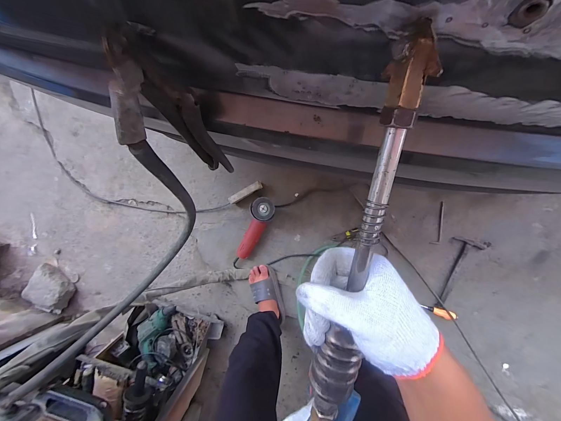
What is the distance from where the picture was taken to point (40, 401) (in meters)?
0.566

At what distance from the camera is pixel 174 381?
103.9cm

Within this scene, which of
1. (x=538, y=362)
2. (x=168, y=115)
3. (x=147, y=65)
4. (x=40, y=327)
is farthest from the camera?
(x=40, y=327)

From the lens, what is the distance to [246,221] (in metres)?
1.125

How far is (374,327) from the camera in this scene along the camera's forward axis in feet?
0.624

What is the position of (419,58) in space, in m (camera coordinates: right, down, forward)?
(0.088, -0.095, 0.156)

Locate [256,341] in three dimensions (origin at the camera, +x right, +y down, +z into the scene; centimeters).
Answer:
(-7.5, 40.8, 77.2)

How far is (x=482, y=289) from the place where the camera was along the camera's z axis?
100.1 centimetres

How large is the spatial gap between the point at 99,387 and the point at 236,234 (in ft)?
2.231

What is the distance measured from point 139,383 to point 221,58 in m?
0.930

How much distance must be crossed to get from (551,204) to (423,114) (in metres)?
1.159

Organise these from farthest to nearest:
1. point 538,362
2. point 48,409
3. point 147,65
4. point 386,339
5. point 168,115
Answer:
1. point 538,362
2. point 48,409
3. point 168,115
4. point 147,65
5. point 386,339

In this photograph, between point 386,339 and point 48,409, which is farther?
point 48,409

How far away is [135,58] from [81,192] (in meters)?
1.256

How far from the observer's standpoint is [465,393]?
0.698 ft

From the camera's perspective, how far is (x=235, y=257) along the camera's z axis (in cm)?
113.1

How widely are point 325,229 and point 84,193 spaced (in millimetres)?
1140

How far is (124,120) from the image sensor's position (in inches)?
9.86

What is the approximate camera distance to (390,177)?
0.615 feet

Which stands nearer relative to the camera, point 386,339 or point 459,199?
point 386,339

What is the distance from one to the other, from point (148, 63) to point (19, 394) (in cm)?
77.4

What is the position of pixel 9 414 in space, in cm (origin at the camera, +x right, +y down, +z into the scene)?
(-57.9, 43.6, 52.8)

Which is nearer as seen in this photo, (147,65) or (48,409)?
(147,65)
